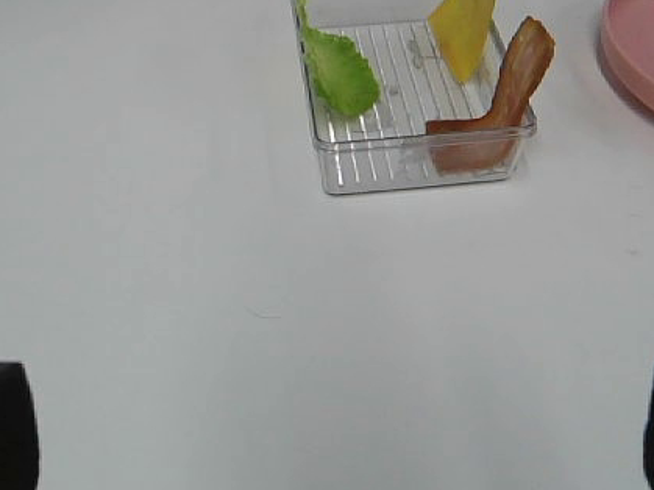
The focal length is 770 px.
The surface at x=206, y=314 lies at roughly 42.3 centimetres from the camera.
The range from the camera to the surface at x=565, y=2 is 60.7 centimetres.
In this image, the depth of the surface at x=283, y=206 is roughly 47.2 centimetres.
